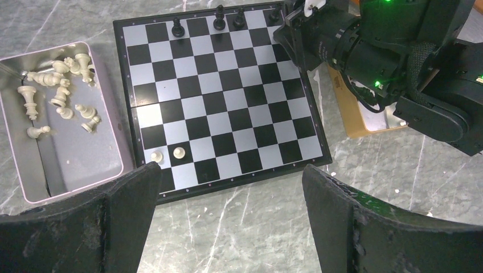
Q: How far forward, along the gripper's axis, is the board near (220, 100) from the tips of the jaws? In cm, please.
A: The board: 19.6 centimetres.
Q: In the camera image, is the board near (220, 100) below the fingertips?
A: No.
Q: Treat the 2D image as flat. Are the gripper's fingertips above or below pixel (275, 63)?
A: The gripper's fingertips appear below pixel (275, 63) in the 2D image.
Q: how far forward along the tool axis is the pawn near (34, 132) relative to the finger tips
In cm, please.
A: 13.1 centimetres along the approach axis.
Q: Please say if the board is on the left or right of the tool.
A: Easy: left.
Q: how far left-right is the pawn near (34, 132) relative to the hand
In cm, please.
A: Around 27.5 centimetres left.
